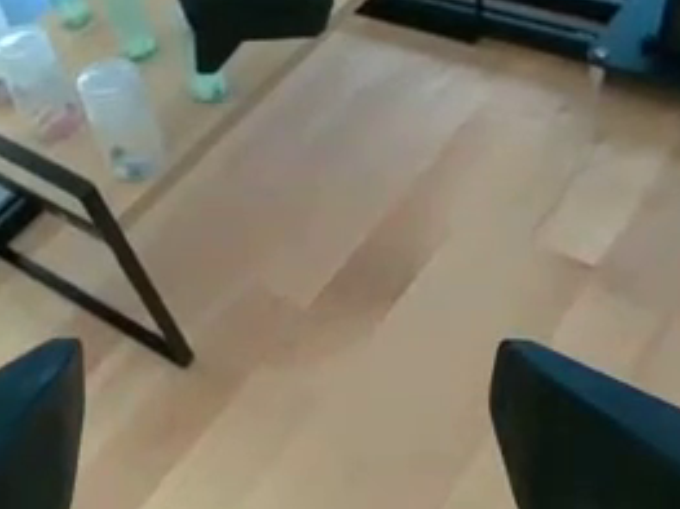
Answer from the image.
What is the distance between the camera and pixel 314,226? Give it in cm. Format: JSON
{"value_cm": 61.2}

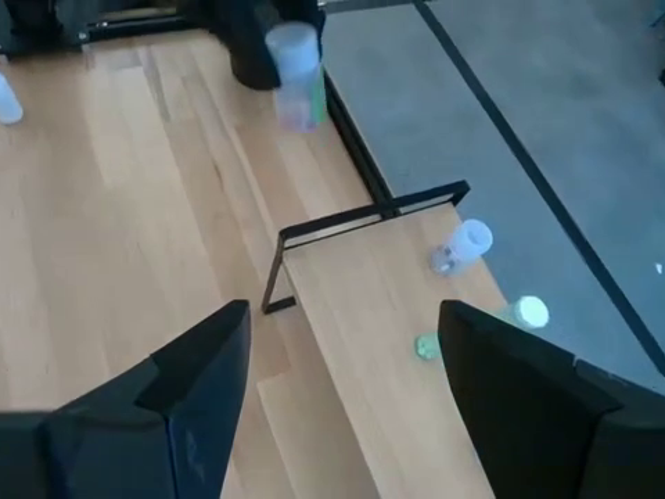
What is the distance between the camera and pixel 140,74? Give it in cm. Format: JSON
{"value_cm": 62.4}

